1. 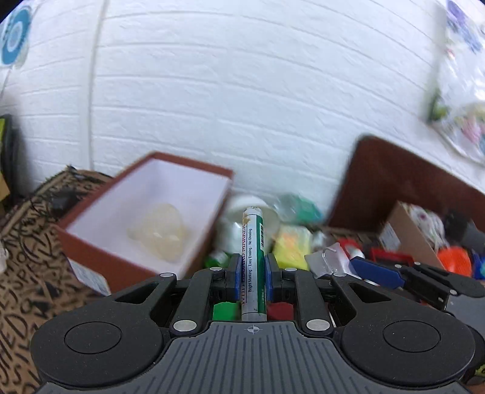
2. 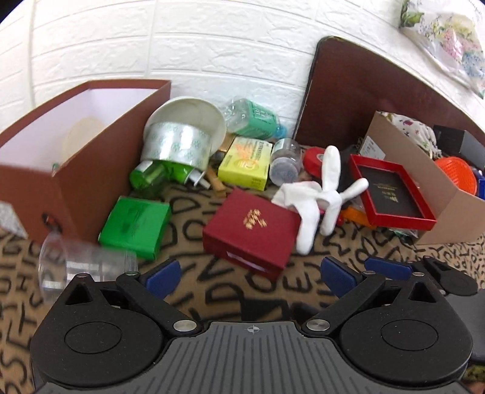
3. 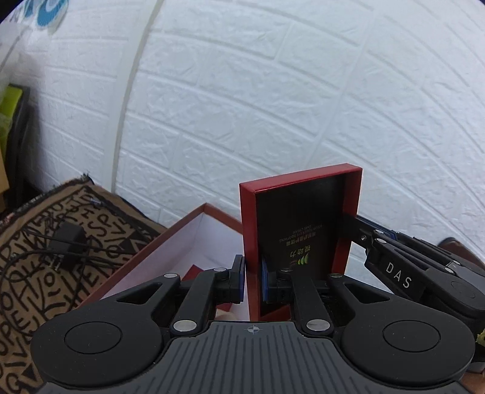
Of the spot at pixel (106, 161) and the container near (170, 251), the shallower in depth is the container near (170, 251).
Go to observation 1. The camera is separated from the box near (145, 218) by 41.9 cm.
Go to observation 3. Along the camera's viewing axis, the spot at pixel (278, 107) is 29.6 cm out.
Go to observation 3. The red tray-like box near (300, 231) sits 16.0 cm from the camera.
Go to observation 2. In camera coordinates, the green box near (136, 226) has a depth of 20.0 cm.
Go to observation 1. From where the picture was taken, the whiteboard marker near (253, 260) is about 13.9 cm away.
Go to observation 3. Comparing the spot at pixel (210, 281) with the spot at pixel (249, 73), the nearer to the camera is the spot at pixel (210, 281).
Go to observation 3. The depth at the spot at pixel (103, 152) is 38.0 cm.
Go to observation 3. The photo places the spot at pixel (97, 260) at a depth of 28.5 cm.
